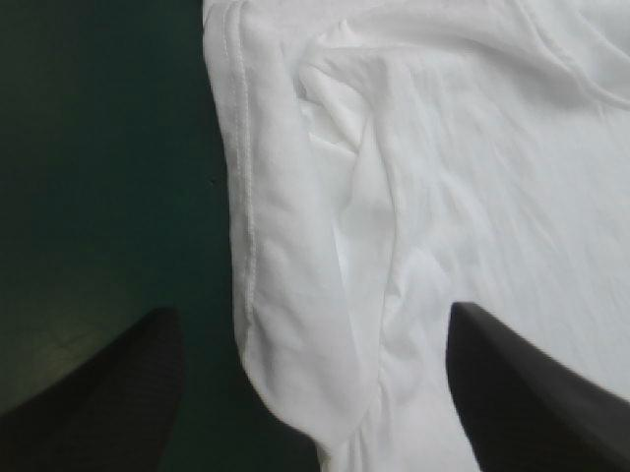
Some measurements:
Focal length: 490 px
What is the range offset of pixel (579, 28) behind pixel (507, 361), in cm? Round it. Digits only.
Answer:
17
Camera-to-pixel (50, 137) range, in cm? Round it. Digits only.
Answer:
24
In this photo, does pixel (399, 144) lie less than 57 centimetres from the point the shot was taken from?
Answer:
yes
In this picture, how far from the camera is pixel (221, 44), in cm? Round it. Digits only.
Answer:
23
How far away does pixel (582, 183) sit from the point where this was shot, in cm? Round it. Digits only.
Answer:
25
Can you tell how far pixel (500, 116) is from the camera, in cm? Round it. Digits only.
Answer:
25
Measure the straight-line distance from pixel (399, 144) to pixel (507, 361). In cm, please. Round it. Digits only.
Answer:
17
